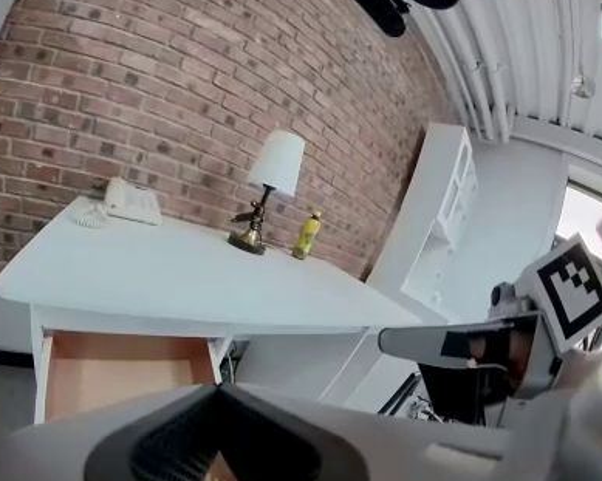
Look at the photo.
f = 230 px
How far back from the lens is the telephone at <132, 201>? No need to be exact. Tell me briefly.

About 21 inches from the camera.

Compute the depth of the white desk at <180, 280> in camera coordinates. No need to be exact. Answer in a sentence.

The depth is 13 inches.

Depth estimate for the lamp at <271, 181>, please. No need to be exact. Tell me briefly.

Roughly 27 inches from the viewpoint.

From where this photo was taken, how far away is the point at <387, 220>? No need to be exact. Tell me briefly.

Depth: 72 inches.

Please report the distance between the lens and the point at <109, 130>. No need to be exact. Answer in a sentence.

The point at <109, 130> sits about 21 inches away.

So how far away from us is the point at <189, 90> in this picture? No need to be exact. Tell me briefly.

Depth: 26 inches.

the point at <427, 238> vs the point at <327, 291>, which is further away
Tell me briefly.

The point at <427, 238>.

